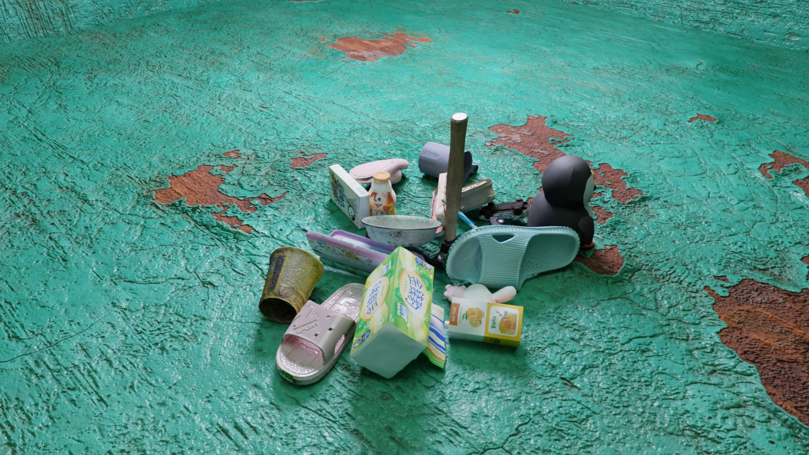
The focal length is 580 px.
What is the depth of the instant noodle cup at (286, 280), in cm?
100.2
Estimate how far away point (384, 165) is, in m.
1.301
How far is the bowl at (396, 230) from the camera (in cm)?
112.4
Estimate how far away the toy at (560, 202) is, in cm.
114.7
